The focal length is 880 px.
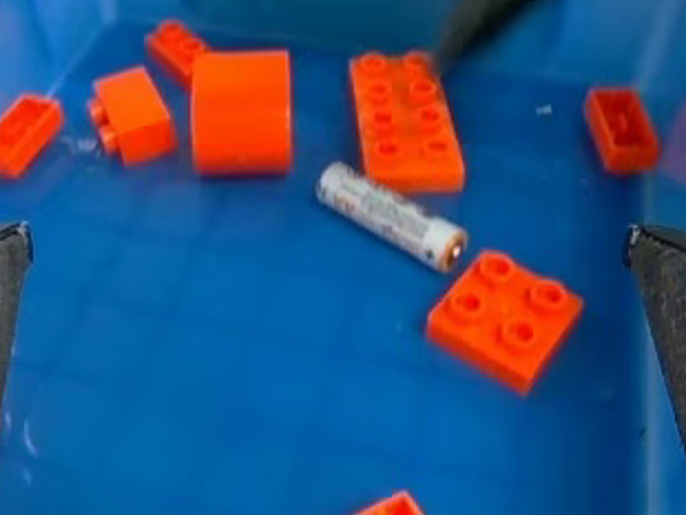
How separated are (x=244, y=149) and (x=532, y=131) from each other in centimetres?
9.6

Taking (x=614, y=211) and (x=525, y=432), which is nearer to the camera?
(x=525, y=432)

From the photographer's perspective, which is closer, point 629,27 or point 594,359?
point 594,359

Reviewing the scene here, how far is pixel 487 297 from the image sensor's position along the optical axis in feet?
0.771

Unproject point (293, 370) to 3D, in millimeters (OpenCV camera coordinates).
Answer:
(-14, 29, 230)

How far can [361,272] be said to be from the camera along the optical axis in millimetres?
252

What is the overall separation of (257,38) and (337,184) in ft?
0.309

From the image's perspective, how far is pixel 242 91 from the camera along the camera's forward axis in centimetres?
25.9

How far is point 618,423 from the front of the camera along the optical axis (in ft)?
0.722

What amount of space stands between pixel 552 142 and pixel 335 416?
0.122 meters

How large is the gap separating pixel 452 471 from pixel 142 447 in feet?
0.245

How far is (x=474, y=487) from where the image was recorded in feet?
0.686

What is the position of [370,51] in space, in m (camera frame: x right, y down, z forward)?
(0.010, -0.075, 0.318)

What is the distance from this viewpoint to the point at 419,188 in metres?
0.272

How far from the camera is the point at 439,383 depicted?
0.228 metres

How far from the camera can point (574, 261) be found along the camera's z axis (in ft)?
0.835
